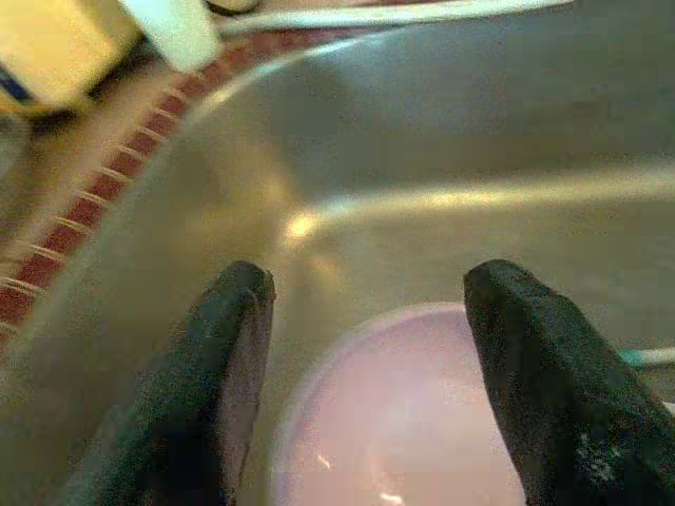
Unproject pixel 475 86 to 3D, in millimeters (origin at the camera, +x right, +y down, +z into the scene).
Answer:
(80, -93, 243)

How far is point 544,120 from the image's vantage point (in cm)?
24.9

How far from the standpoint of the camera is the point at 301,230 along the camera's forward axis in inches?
13.42

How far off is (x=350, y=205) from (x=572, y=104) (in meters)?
0.164

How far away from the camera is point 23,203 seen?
22.7 centimetres

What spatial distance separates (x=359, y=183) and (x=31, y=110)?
8.69 inches

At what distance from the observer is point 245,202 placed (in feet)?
1.014

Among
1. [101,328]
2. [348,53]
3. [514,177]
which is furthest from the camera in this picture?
[514,177]

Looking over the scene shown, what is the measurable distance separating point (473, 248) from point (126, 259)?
22.5cm

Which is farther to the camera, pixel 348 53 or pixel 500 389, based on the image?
pixel 348 53

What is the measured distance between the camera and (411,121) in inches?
10.73

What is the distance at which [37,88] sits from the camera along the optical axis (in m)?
0.258

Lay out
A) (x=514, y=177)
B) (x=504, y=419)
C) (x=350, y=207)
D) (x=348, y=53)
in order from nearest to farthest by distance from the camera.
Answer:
(x=504, y=419) < (x=348, y=53) < (x=514, y=177) < (x=350, y=207)

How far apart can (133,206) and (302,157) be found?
0.122 metres

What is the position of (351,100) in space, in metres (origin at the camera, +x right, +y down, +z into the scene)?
(0.010, -0.094, 0.272)

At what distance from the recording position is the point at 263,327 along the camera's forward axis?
9.0cm

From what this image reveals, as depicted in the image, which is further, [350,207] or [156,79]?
[350,207]

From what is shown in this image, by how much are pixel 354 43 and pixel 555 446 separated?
236 millimetres

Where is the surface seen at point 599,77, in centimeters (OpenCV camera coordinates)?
(13.8, -8.9, 22.1)

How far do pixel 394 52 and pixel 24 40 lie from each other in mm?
216

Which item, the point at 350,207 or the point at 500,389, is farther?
the point at 350,207

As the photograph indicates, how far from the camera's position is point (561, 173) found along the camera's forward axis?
0.275 meters

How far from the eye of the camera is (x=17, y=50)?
0.806ft
